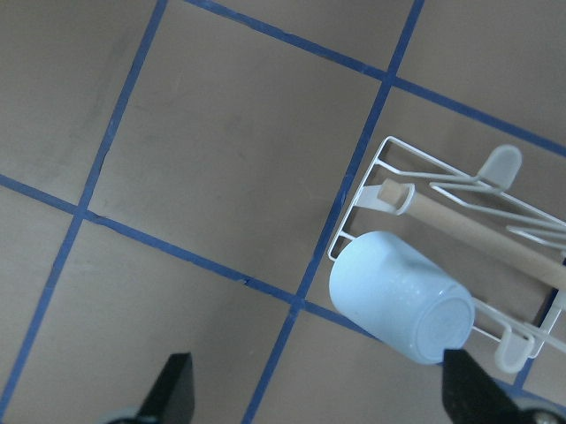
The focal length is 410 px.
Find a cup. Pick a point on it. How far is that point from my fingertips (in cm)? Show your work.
Where the fingertips would meet: pixel (315, 360), depth ≈ 16.0 cm
Cup: pixel (392, 291), depth ≈ 27.3 cm
Forward = object depth - fingertip depth = 27.3 - 16.0 = 11.3 cm
Right of the fingertips ≈ 6.0 cm
Down from the fingertips ≈ -0.6 cm
Distance = √(forward² + right² + down²) = √(11.3² + 6.0² + (-0.6)²) = 12.8 cm
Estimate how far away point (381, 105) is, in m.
0.406
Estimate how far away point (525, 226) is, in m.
0.406
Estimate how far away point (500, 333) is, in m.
0.411
